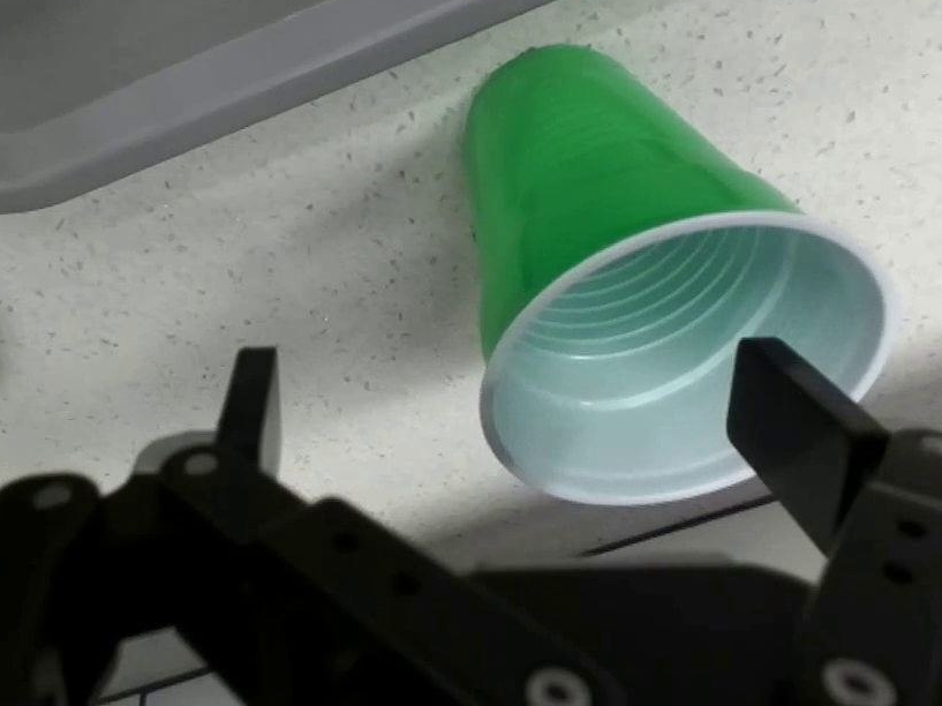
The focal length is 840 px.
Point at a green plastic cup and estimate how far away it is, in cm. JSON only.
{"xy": [640, 188], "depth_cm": 18.1}
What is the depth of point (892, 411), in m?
0.39
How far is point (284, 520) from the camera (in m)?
0.09
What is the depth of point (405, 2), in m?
0.24
